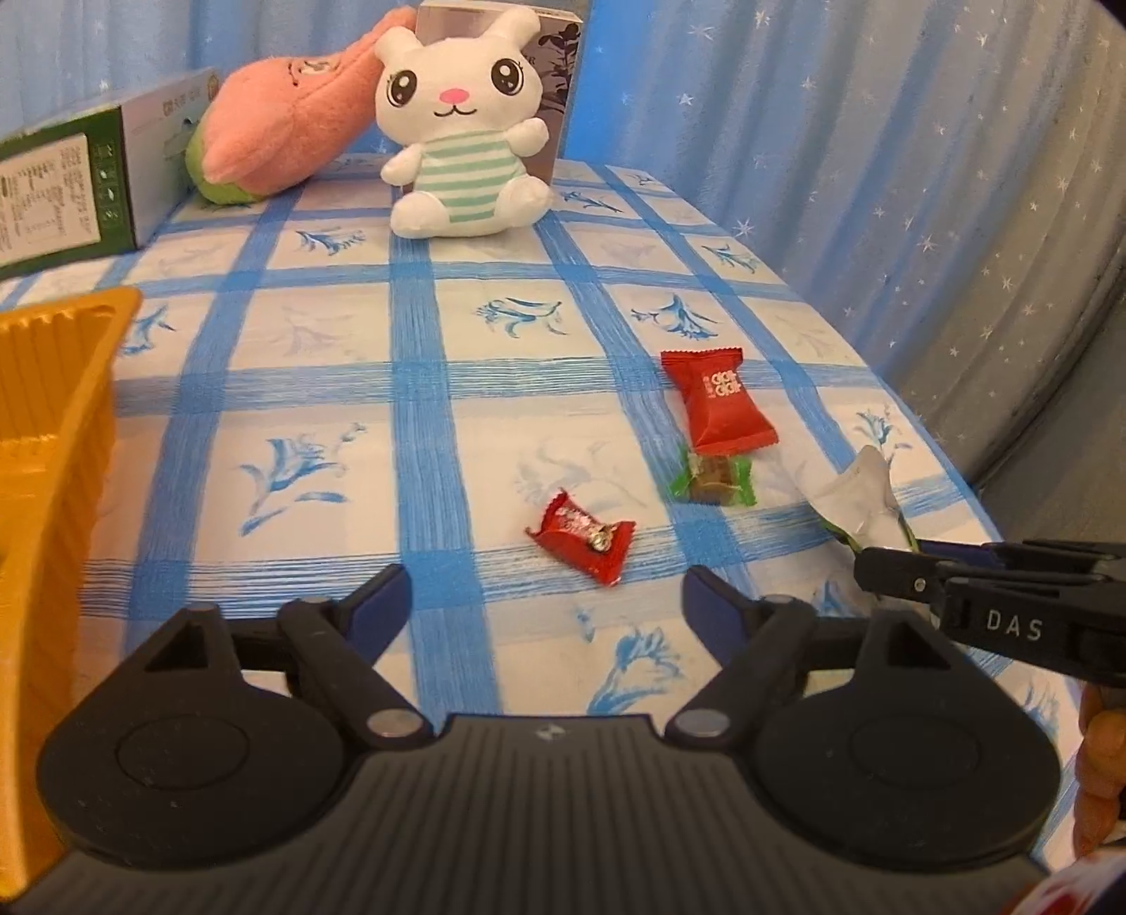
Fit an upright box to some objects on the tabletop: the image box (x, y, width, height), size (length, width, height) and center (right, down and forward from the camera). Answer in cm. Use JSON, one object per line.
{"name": "red candy", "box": [526, 491, 109, 95], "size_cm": [3.7, 2.6, 1.8], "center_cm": [0.8, 3.1, 20.7]}

